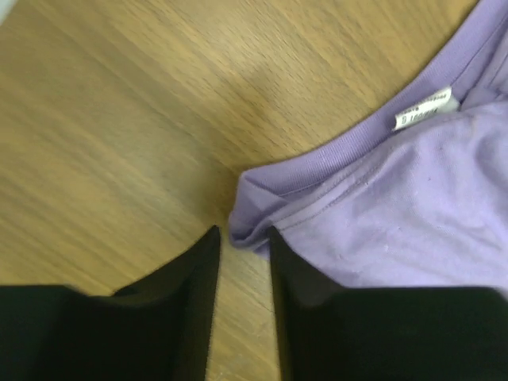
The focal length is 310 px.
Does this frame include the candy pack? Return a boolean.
False
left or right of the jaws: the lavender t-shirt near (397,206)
Right
